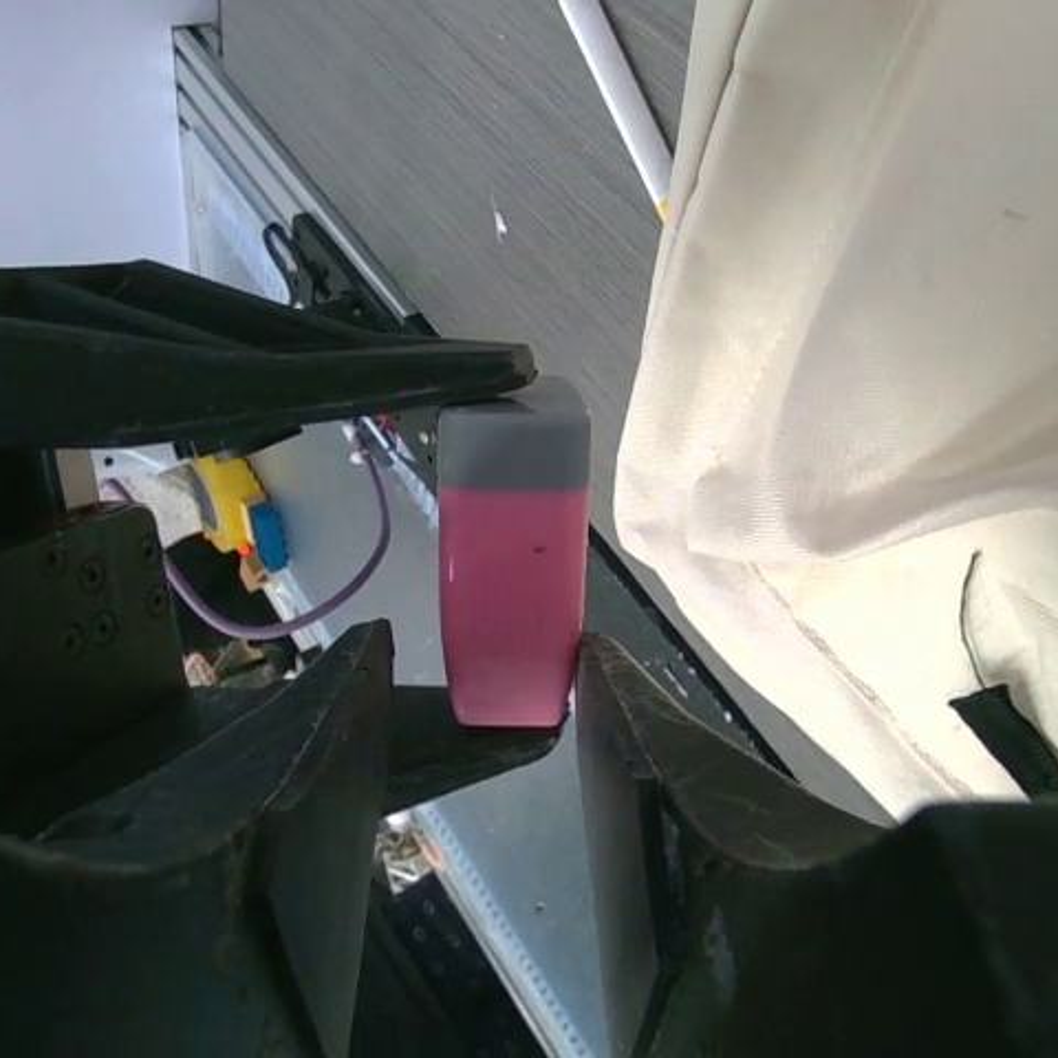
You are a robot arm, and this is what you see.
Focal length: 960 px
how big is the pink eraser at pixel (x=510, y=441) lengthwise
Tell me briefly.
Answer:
49 mm, roughly.
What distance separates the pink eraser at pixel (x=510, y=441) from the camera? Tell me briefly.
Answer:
It's 131 mm away.
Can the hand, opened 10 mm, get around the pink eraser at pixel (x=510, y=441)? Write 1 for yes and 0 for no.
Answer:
0
